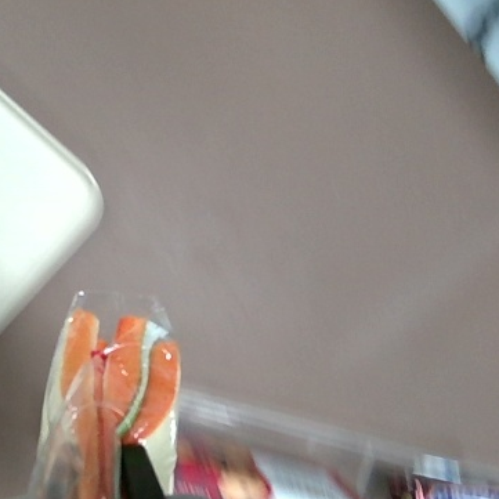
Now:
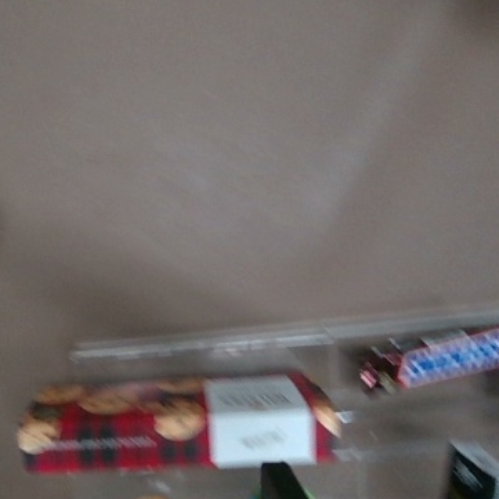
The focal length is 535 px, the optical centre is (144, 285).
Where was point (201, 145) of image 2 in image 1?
[314, 235]
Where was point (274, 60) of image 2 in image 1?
[400, 189]
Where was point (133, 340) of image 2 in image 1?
[184, 391]
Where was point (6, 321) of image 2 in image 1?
hidden
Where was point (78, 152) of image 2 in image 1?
[203, 194]
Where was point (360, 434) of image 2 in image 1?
out of view
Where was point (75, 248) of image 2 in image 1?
[165, 281]
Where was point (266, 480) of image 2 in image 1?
on the gripper
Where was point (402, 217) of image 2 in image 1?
[456, 367]
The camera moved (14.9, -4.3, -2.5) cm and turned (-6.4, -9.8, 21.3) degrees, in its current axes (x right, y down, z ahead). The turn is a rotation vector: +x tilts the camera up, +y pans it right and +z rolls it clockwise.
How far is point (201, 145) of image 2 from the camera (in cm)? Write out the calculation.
Match in image 1: (314, 235)
Lens distortion: small
Without the rotation = (314, 235) rotated by (6.4, 9.8, -21.3) degrees = (380, 87)
Parallax in x = 380 − 201 = 179 px
Pixels from centre = 380 − 144 = 236 px
Depth = (focal length × move right − pixels from centre × move ahead) ÷ parallax = (535 × 14.9 − 236 × (-2.5)) ÷ 179 = (7971.5 − (-590)) ÷ 179 = 8561.5 ÷ 179 = 47.8 cm
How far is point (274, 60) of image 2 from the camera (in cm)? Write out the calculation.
Match in image 1: (400, 189)
Lens distortion: small
Without the rotation = (400, 189) rotated by (6.4, 9.8, -21.3) degrees = (460, -4)
Parallax in x = 460 − 274 = 186 px
Pixels from centre = 460 − 144 = 316 px
Depth = (focal length × move right − pixels from centre × move ahead) ÷ parallax = (535 × 14.9 − 316 × (-2.5)) ÷ 186 = (7971.5 − (-790)) ÷ 186 = 8761.5 ÷ 186 = 47.1 cm
